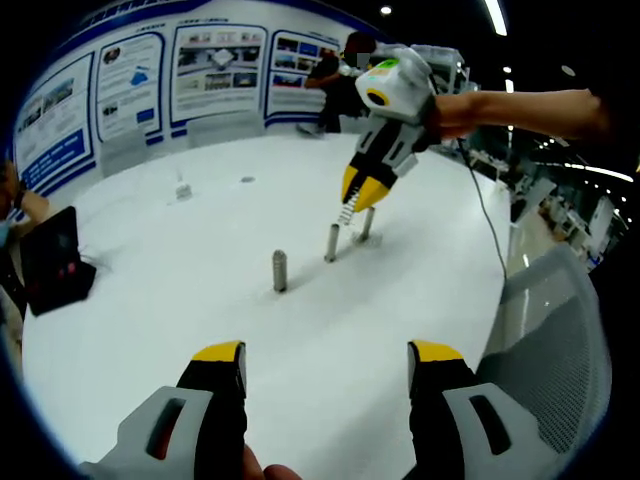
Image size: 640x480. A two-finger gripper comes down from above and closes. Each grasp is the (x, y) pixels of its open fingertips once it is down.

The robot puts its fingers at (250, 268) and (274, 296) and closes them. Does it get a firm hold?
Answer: No

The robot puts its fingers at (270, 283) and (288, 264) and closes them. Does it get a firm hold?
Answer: Yes

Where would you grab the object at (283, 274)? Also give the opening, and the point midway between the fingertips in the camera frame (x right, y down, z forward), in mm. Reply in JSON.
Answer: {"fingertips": [[270, 266], [289, 281]], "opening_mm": 33, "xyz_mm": [-49, 32, 235]}

